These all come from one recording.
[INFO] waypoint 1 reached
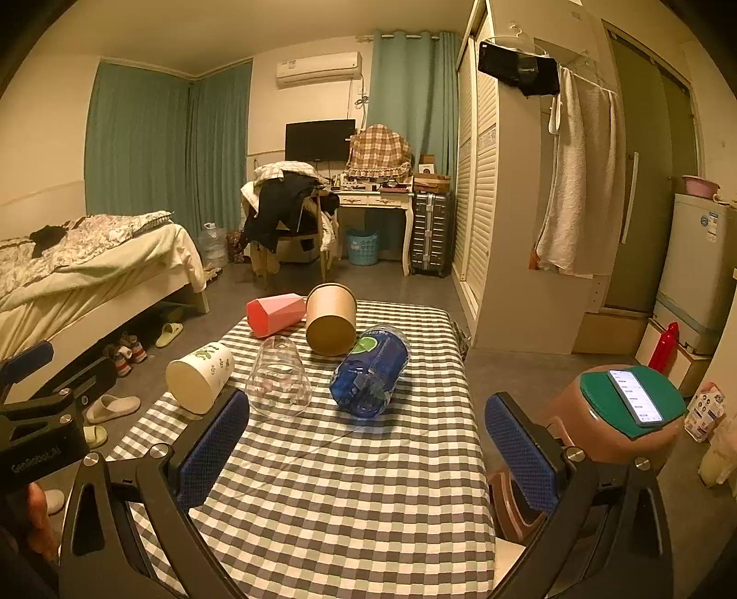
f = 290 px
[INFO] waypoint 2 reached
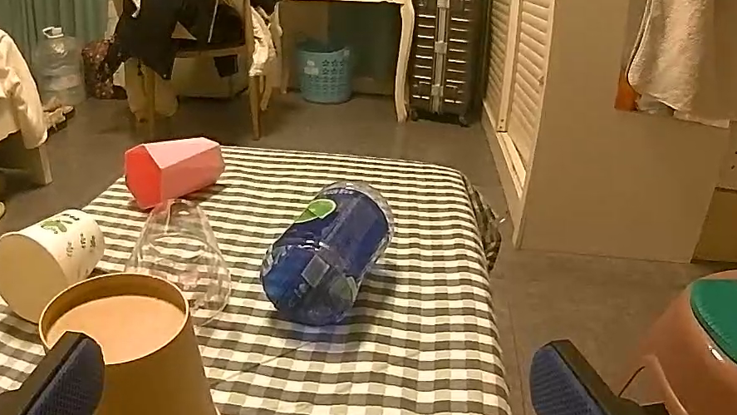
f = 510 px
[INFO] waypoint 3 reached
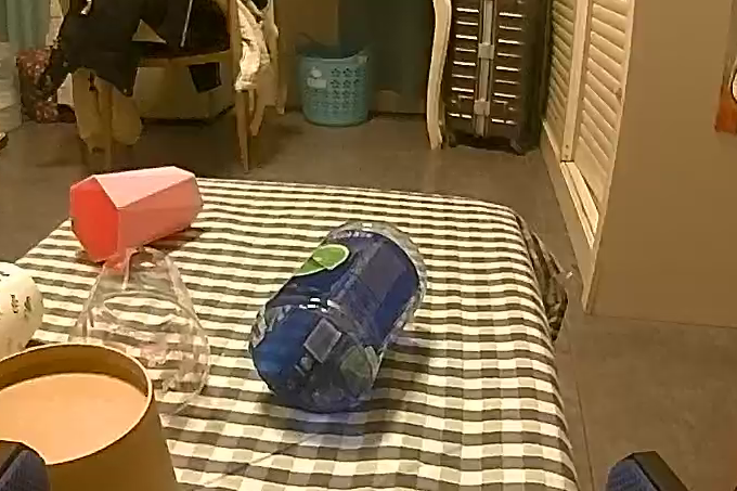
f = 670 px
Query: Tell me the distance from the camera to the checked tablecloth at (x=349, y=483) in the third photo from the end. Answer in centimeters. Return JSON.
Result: {"value_cm": 22.1}
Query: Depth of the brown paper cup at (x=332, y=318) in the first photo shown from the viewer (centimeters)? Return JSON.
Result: {"value_cm": 39.0}
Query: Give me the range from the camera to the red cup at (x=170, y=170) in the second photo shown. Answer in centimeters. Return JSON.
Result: {"value_cm": 48.2}
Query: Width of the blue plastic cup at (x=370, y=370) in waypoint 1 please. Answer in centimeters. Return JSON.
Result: {"value_cm": 6.2}
